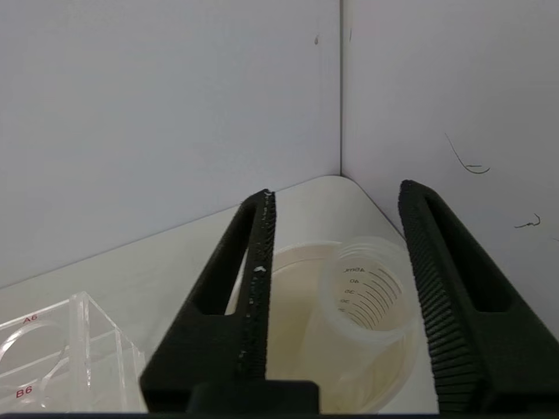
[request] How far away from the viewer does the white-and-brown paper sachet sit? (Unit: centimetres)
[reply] No white-and-brown paper sachet in view.
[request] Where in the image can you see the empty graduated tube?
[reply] (370, 302)
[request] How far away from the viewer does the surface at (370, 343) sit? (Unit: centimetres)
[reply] 14.0 centimetres.
